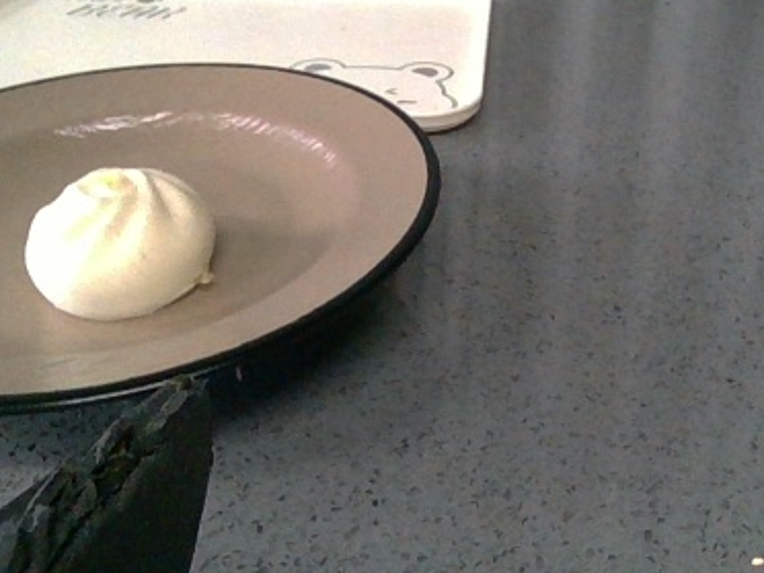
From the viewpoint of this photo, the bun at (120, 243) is 9.8 inches away.
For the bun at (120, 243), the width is 2.3 inches.
